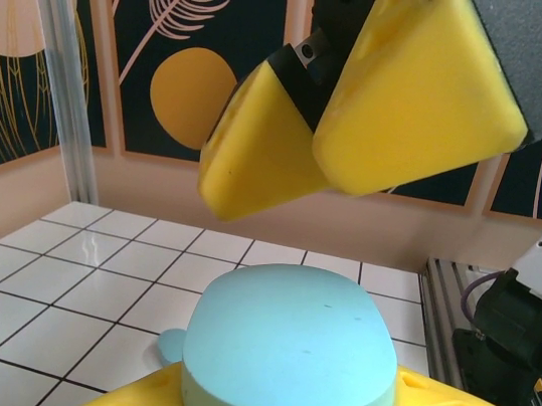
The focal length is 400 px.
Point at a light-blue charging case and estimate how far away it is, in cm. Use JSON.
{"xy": [290, 366], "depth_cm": 6.2}
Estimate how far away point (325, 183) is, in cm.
16.0
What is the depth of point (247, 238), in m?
0.822
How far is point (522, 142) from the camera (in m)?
0.078
